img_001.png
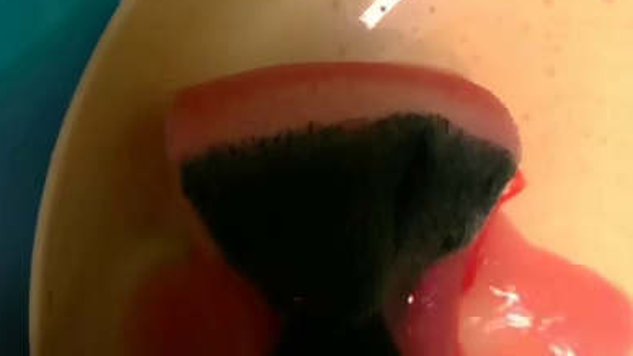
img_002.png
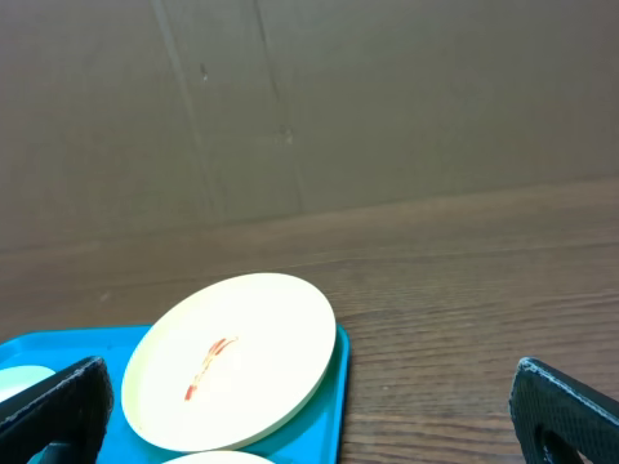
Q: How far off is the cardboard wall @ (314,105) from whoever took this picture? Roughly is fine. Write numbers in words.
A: Fifty-eight centimetres.
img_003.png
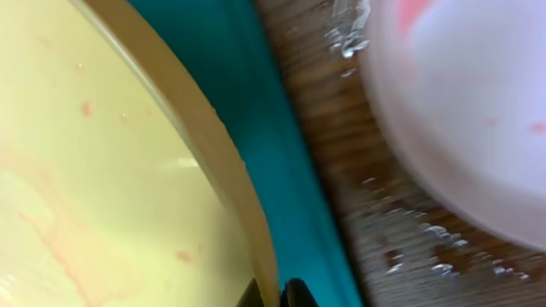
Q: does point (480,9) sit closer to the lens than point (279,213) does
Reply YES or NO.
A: YES.
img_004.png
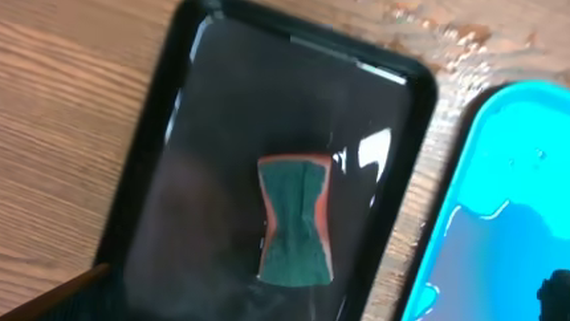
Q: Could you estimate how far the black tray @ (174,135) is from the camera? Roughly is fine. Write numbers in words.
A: Thirty-three centimetres.
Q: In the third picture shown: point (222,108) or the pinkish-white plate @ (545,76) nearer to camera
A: The pinkish-white plate @ (545,76).
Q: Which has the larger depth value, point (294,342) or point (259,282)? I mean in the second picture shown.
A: Point (259,282).
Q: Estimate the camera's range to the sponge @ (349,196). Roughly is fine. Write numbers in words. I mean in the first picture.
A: Eight centimetres.
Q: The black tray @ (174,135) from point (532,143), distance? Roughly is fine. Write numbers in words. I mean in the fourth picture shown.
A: Twenty-eight centimetres.
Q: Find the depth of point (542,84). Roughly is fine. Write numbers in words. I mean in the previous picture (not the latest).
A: Seventeen centimetres.
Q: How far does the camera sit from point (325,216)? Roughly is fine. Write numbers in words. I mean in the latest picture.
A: Thirty-two centimetres.
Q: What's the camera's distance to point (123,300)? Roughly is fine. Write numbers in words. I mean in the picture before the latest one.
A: Fourteen centimetres.
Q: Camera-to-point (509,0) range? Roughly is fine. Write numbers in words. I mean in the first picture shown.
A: Nine centimetres.
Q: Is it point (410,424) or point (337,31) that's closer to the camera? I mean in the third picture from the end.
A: Point (410,424).
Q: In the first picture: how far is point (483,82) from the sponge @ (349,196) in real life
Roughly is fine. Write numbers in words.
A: Three centimetres.
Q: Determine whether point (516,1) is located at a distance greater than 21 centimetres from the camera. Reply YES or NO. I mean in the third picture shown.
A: NO.
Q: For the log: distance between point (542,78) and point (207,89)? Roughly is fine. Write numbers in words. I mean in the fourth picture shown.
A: Twenty-six centimetres.
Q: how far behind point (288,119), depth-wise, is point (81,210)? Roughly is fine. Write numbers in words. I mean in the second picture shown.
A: Fourteen centimetres.
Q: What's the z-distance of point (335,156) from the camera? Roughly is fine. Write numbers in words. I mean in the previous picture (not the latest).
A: Twenty centimetres.
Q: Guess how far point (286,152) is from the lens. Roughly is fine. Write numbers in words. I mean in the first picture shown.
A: Nine centimetres.
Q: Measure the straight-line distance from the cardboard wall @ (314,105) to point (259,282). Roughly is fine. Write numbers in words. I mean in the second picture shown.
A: Twenty-nine centimetres.
